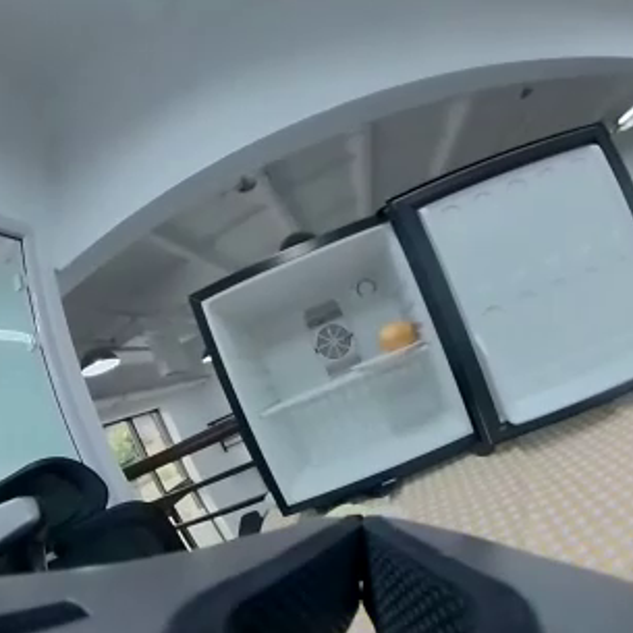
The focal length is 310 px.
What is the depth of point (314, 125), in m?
1.33
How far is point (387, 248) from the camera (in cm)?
60.5
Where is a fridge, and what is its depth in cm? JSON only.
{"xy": [503, 297], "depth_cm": 47.1}
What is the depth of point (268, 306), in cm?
68.6
